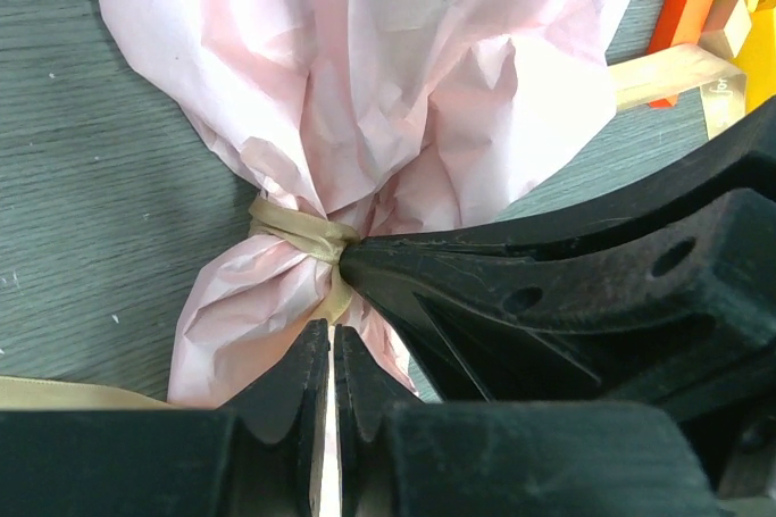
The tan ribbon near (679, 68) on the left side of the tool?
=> No
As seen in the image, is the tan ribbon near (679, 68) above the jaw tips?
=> Yes
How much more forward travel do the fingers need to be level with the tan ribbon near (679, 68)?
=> 19.2cm
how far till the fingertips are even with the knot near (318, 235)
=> 2.8cm
